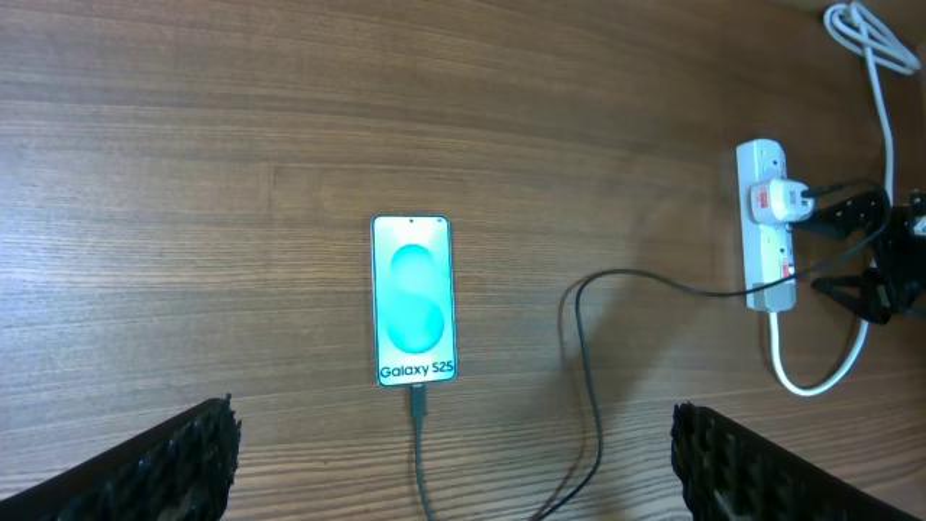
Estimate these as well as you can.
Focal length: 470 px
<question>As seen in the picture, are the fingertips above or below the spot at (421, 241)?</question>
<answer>Below.</answer>
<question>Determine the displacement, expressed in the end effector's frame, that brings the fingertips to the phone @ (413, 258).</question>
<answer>Left by 4.5 centimeters, down by 10.7 centimeters, forward by 30.1 centimeters.</answer>
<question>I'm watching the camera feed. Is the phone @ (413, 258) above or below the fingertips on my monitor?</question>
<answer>Above.</answer>
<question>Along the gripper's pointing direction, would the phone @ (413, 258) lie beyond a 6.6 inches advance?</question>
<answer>Yes.</answer>
